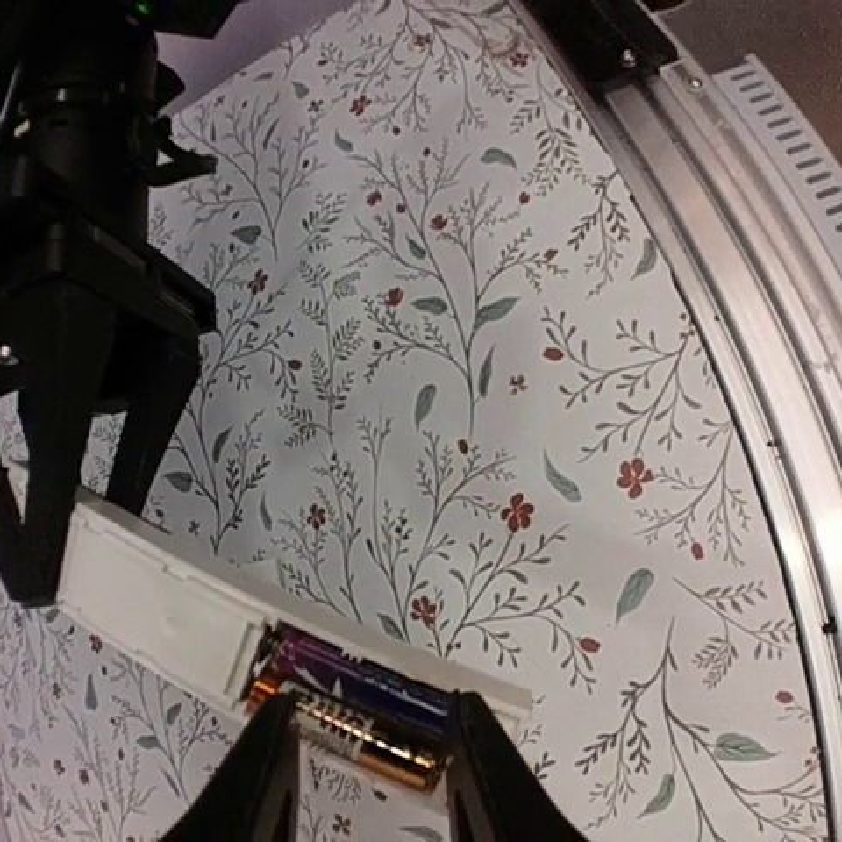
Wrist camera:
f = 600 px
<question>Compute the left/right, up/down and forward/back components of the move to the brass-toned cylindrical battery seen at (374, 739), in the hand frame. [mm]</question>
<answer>Right by 0 millimeters, down by 21 millimeters, forward by 10 millimeters.</answer>
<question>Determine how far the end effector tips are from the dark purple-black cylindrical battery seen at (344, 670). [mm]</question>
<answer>Approx. 24 millimeters.</answer>
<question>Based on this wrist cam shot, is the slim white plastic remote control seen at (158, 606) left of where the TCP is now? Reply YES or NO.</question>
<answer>YES.</answer>
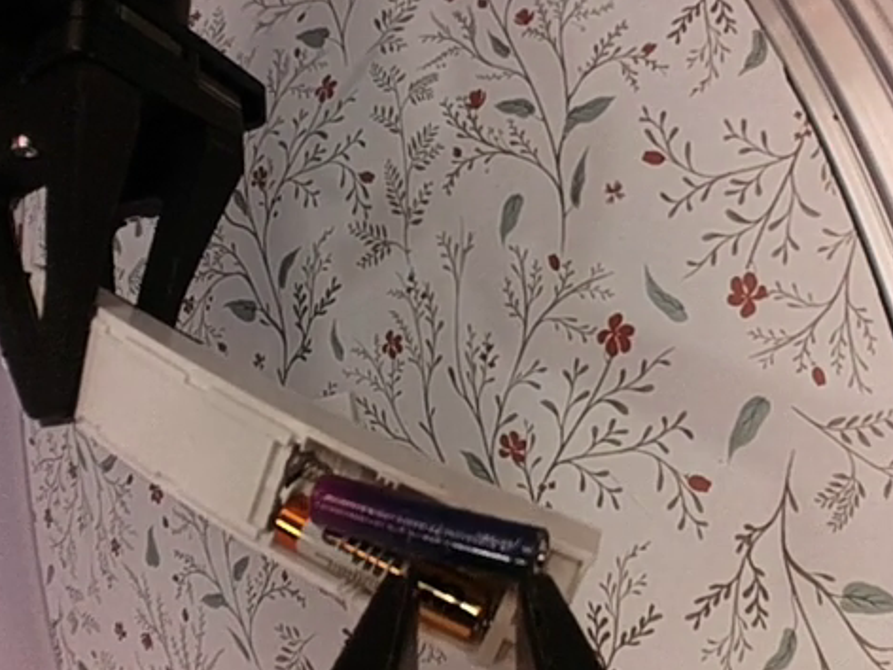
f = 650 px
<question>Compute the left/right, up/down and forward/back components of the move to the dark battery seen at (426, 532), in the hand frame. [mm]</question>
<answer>Left by 7 millimeters, up by 2 millimeters, forward by 14 millimeters.</answer>
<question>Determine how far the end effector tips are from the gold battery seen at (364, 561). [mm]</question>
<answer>Approx. 25 millimeters.</answer>
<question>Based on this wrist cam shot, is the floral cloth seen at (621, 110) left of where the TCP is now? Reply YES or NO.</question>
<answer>NO.</answer>
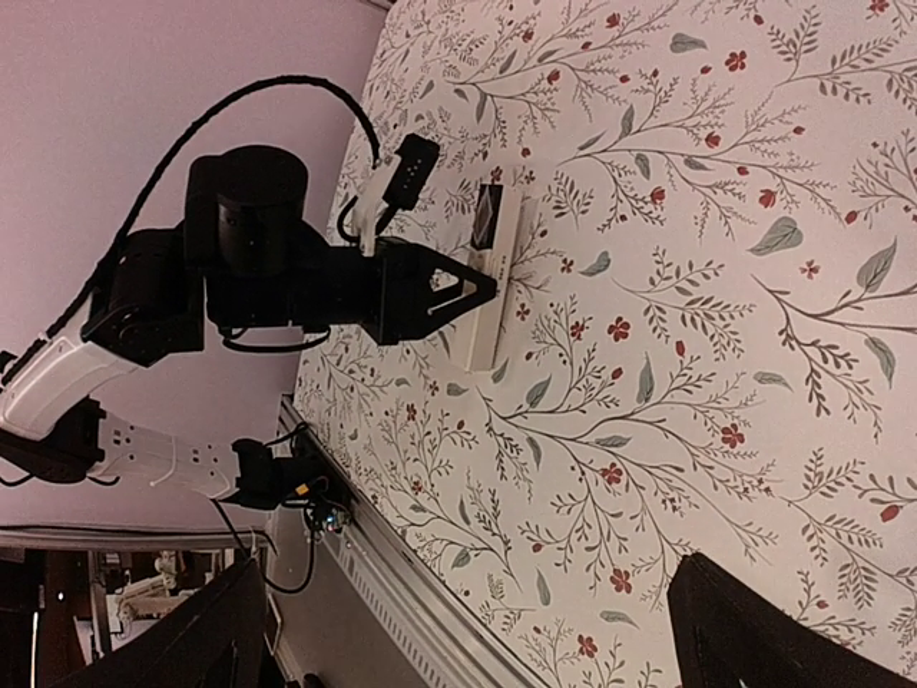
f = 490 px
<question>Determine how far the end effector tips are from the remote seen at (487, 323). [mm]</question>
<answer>Approx. 318 millimeters.</answer>
